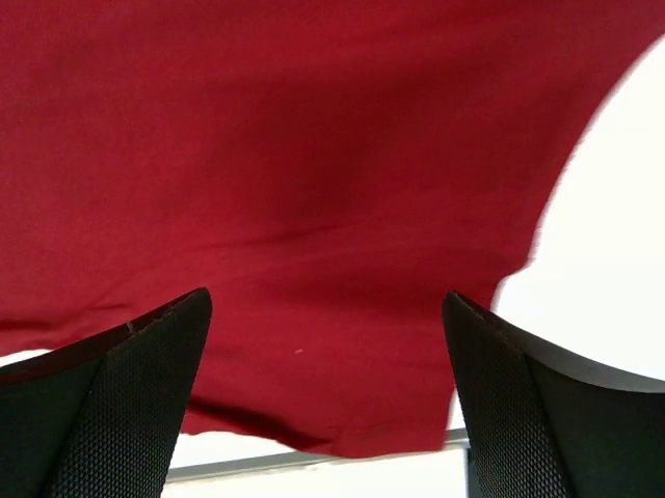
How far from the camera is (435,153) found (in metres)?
0.17

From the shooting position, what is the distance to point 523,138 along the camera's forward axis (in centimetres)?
16.7

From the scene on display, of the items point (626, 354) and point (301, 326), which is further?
point (626, 354)

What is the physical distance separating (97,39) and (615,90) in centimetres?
19.7

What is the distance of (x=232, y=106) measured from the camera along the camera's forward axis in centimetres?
15.4

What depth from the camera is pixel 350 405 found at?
25.0cm

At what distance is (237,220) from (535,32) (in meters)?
0.14

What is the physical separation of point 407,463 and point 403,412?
52 mm

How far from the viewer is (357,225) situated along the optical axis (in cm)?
18.3

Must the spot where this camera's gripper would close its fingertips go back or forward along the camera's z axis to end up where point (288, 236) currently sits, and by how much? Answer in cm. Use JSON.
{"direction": "forward", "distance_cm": 3.6}

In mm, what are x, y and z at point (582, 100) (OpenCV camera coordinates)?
(96, -58, 161)

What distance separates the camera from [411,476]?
287mm

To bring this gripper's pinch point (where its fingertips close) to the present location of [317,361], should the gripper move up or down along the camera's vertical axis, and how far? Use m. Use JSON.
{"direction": "down", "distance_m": 0.046}

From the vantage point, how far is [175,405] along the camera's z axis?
11.7 centimetres

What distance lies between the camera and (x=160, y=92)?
15.2cm

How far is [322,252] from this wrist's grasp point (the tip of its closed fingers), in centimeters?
4.5

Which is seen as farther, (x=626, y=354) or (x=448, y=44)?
(x=626, y=354)

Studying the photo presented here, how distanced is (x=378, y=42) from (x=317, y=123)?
0.04 m

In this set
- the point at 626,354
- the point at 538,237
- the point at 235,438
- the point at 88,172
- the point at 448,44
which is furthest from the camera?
the point at 235,438

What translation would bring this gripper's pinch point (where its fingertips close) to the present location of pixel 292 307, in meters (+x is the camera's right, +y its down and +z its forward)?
(-0.019, 0.012, 0.058)

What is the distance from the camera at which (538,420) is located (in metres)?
0.07

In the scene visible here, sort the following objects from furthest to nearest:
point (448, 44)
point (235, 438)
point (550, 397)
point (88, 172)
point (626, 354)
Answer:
point (235, 438), point (626, 354), point (88, 172), point (448, 44), point (550, 397)

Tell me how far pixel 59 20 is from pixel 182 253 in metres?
0.10

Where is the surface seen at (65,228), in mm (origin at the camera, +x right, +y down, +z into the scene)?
(-123, -8, 180)

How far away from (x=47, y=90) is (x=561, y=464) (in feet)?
0.64

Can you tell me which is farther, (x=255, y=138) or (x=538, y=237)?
(x=538, y=237)

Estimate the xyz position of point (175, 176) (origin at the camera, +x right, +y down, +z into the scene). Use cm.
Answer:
(-6.9, -2.9, 16.8)
